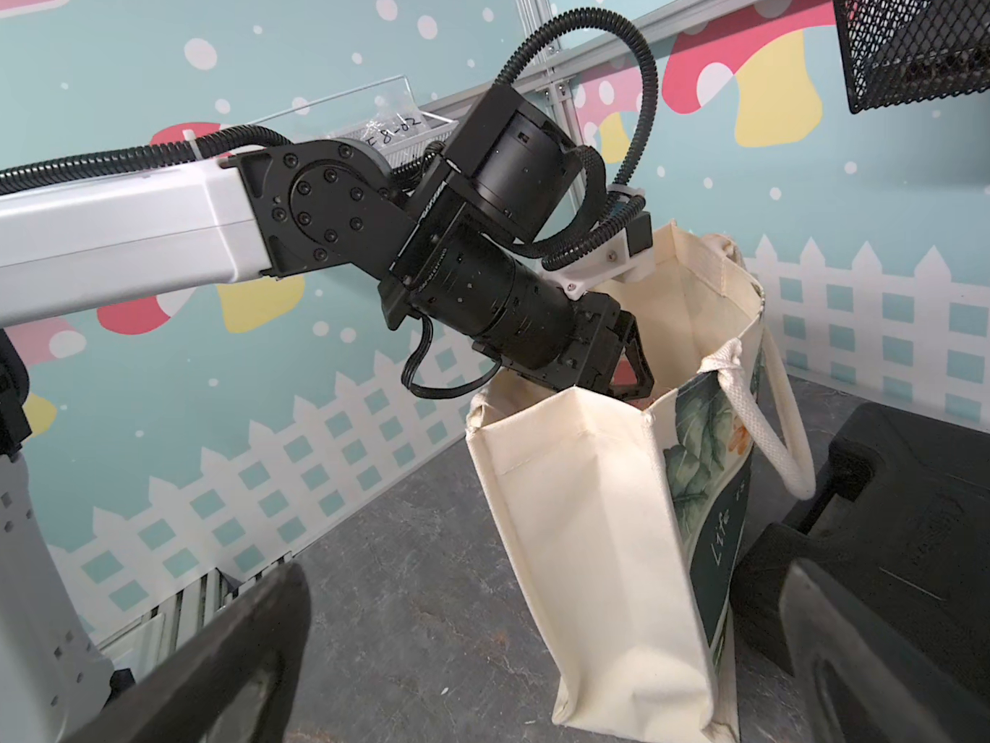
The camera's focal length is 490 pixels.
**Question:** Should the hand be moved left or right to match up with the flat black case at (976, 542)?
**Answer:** right

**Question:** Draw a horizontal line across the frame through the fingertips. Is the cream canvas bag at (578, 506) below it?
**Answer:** Nope.

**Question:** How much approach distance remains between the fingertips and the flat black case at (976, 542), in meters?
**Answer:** 0.168

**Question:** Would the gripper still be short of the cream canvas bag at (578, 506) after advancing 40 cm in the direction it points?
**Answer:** Nope.

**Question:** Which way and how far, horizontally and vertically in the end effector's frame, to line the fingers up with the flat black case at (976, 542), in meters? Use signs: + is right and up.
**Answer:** +0.284, -0.177

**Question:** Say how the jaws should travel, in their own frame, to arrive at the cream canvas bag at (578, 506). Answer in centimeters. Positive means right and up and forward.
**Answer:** +1.7, -13.3, +15.3

